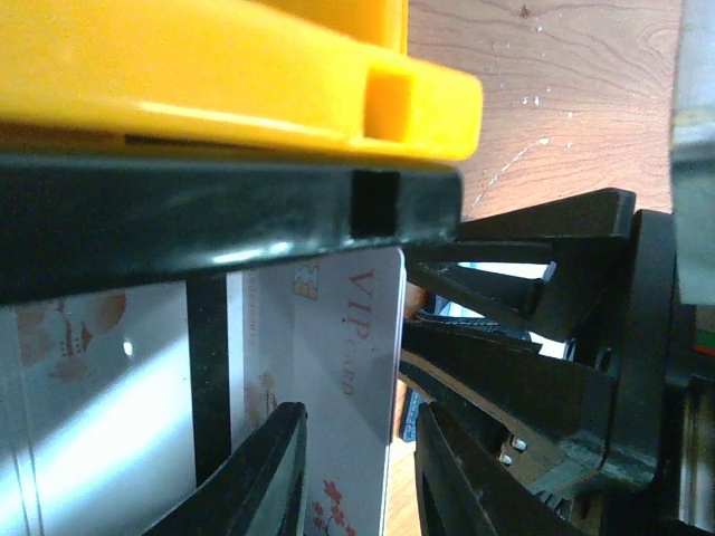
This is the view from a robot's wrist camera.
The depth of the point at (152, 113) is 2.8 centimetres.
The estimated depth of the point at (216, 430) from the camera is 12.7 centimetres.
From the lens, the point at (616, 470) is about 8.5 centimetres away.
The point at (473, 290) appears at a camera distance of 15.8 centimetres.
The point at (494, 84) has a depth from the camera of 19.6 centimetres.
